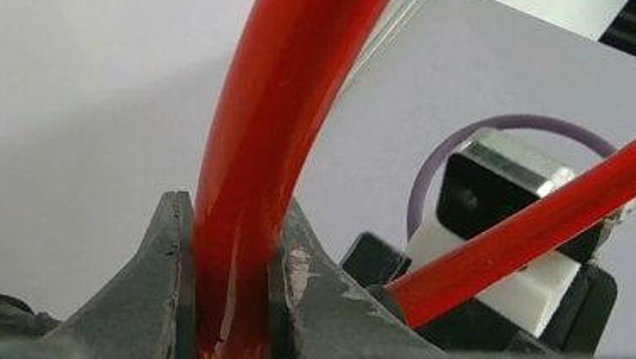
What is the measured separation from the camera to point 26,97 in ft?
2.529

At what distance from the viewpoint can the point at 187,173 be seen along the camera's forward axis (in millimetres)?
1040

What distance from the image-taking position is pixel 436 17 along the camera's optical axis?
3.870 ft

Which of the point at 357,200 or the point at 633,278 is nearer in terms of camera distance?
the point at 633,278

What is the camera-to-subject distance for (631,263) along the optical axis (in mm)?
948

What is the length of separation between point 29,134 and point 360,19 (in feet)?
2.578

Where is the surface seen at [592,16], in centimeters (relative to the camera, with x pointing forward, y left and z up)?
(221.6, -80.7, 48.8)

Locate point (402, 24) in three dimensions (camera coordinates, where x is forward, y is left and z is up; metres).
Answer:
(1.191, -0.135, 0.253)

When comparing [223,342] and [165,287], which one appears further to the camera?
[223,342]

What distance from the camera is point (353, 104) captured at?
1.159 meters

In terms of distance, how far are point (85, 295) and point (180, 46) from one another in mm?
377

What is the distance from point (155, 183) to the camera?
100.1 centimetres

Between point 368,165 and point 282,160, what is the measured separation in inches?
39.91

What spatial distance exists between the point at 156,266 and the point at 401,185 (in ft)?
3.246

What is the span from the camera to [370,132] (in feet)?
3.712

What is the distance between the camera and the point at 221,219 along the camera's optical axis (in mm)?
107

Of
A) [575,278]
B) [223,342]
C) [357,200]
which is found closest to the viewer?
[223,342]

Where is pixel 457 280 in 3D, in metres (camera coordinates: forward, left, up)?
(0.193, -0.035, -0.025)

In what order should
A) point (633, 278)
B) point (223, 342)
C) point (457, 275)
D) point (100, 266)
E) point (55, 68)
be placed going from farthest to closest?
1. point (100, 266)
2. point (633, 278)
3. point (55, 68)
4. point (457, 275)
5. point (223, 342)

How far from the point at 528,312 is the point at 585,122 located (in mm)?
785

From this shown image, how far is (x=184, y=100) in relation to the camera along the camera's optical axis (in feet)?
3.157

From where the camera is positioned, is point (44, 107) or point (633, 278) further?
point (633, 278)

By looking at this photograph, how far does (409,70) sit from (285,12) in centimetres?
109.0
